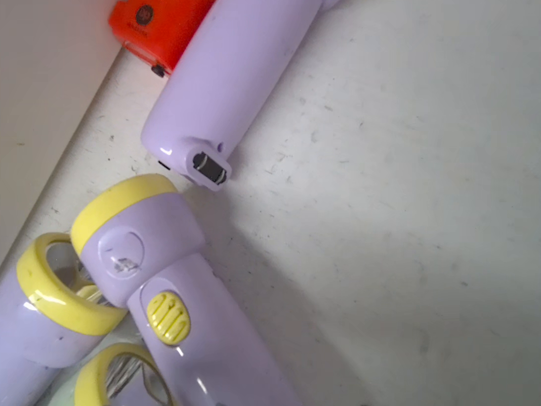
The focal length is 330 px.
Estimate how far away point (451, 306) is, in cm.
13.0
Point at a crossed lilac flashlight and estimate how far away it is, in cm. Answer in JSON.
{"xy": [174, 332], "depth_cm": 11.1}
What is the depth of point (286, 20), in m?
0.121
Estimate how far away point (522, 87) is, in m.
0.132
